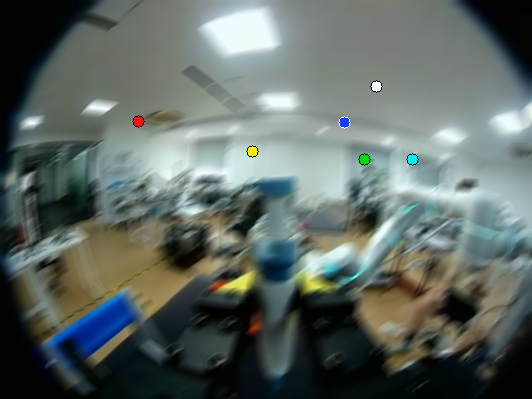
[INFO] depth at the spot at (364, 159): 4.79 m
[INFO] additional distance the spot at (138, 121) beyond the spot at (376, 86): 1.30 m
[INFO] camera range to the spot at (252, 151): 5.31 m
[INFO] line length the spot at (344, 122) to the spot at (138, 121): 4.79 m
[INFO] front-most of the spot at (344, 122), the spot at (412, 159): The spot at (344, 122)
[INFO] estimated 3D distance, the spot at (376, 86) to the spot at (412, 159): 4.06 m
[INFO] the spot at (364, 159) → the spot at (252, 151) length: 3.50 m
